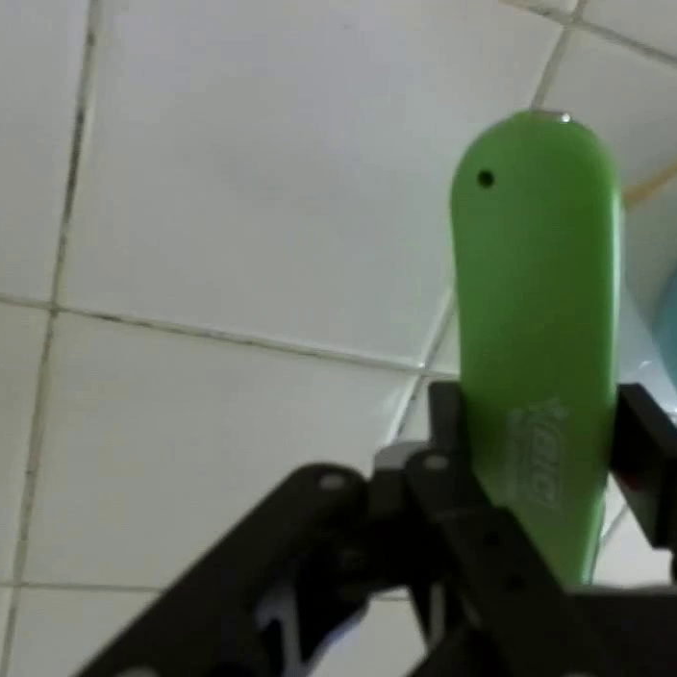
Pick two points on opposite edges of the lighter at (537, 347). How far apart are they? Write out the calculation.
True span ≈ 3.2 cm
Edge pixels: (459, 345), (614, 349)
Apparent span = √((614 − 459)² + (349 − 345)²) = 155 px
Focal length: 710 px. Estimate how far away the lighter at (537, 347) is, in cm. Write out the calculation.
Depth = focal length × true span / apparent span = 710 × 3.2 / 155 = 14.7 cm
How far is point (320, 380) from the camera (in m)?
0.230
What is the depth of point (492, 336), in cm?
14.7
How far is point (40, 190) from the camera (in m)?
0.178
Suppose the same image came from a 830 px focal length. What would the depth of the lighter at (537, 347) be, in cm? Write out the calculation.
Depth = focal length × true span / apparent span = 830 × 3.2 / 155 = 17.1 cm
